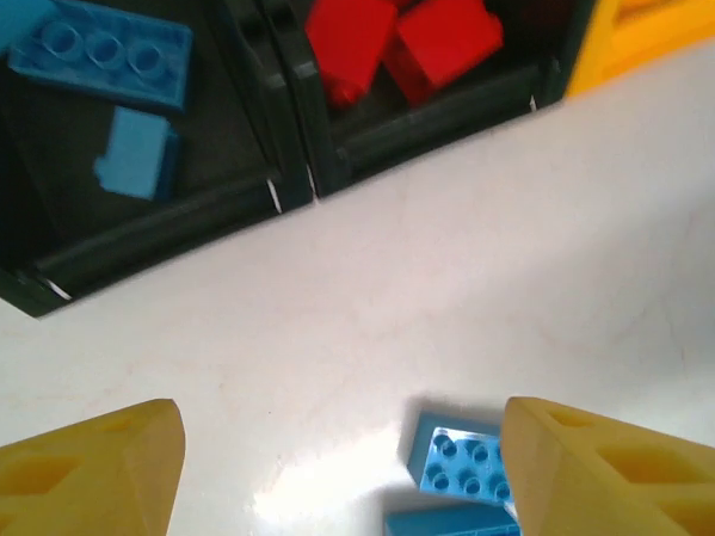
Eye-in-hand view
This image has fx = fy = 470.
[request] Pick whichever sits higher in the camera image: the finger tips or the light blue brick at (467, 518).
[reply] The finger tips are higher in the camera image.
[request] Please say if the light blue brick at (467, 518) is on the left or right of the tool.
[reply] That's right.
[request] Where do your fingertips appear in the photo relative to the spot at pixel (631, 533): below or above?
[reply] The fingertips appear above the spot at pixel (631, 533) in the photo.
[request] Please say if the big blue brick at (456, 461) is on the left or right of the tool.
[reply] That's right.
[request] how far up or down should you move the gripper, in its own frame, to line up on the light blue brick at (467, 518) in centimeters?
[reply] Target offset 14.8 centimeters down.
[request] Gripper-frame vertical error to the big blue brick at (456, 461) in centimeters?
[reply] Around 11.6 centimeters down, I think.
